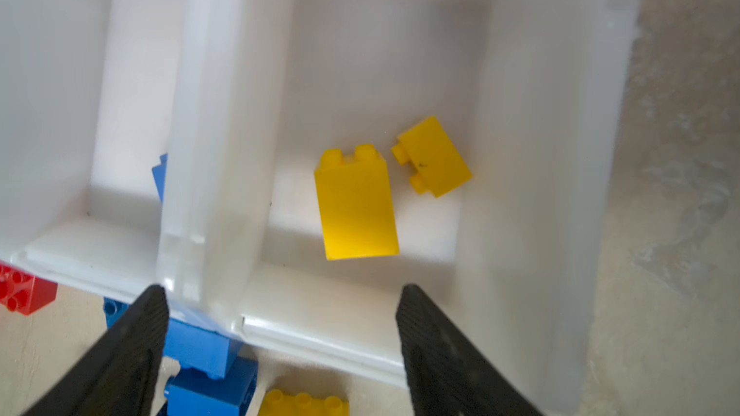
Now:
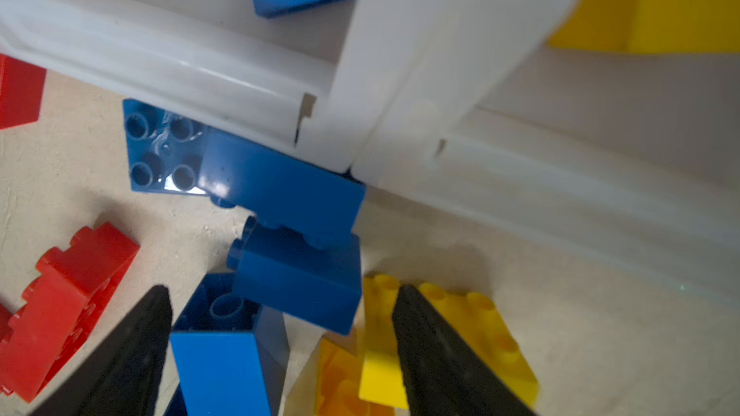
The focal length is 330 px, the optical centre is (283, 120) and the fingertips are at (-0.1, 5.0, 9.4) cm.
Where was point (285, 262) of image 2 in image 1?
[193, 391]
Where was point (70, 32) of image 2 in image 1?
[71, 270]
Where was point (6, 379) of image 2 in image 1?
out of view
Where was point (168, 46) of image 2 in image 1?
[118, 274]
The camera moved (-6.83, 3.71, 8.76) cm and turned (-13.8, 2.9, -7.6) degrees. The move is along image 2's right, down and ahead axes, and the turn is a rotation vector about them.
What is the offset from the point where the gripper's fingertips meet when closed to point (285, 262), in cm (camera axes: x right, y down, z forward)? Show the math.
Same point in image 1: (193, 391)
Lens distortion: small
With the camera's turn undone = (193, 391) rotated by (13.8, -2.9, 7.6) degrees = (163, 269)
Shift in x = 163 − 285 = -122 px
Pixels from centre = 163 − 283 = -120 px
Depth = (focal length × move right − pixels from centre × move ahead) ÷ shift = (330 × (-6.83) − (-120) × 8.76) ÷ (-122) = (-2253.9 − (-1051.2)) ÷ (-122) = -1202.7 ÷ (-122) = 9.9 cm
Right of the camera ≈ 0.1 cm
Down from the camera ≈ 4.0 cm
Offset = (right, down, depth) − fingertips = (0.1, 4.0, 9.9) − (-0.1, 5.0, 9.4) = (0.2, -1.0, 0.5) cm
If I closed now, would that point be between the fingertips? maybe
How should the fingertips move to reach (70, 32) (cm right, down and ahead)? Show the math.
Same point in image 1: (71, 270)
Lens distortion: small, but non-square pixels can throw off triangulation
Depth by eye ≈ 8.6 cm
Right of the camera = (x − centre x) × depth ÷ focal length = (70 − 283) × 8.6 ÷ 330 = -5.6 cm
Down from the camera = (y − centre y) × depth ÷ focal length = (32 − 120) × 8.6 ÷ 330 = -2.3 cm
Offset = (right, down, depth) − fingertips = (-5.6, -2.3, 8.6) − (-0.1, 5.0, 9.4) = (-5.5, -7.3, -0.8) cm
If I closed now, would that point be between the fingertips? no
